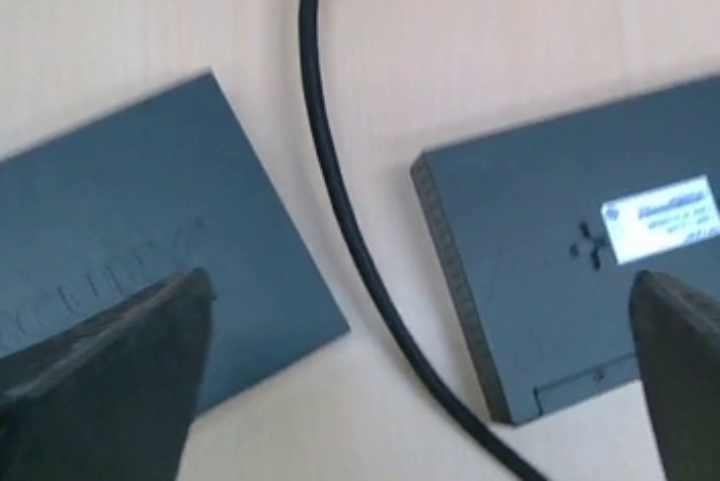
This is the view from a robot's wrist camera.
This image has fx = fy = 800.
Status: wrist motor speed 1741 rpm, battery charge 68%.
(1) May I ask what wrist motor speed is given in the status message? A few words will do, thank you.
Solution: 1741 rpm
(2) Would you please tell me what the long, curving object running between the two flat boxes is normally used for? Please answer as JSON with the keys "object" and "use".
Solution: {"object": "cable", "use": "carrying electrical power or signals between devices"}
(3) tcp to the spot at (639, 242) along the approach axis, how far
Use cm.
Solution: approx. 9.0 cm
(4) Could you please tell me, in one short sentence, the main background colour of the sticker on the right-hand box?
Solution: The sticker is mainly white.
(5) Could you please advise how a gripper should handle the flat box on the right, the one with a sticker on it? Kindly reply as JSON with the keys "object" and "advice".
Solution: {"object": "flat box with a sticker", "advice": "Grip it gently but firmly by opposite edges, avoid scraping the sticker, and do not drop it."}
